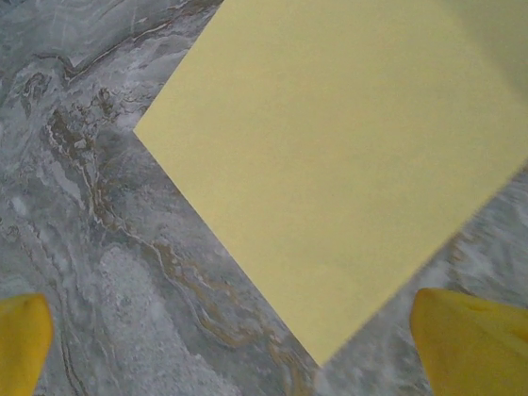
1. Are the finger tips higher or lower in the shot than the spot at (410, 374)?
higher
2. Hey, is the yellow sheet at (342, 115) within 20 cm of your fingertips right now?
yes
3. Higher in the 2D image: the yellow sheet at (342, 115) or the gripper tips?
the yellow sheet at (342, 115)
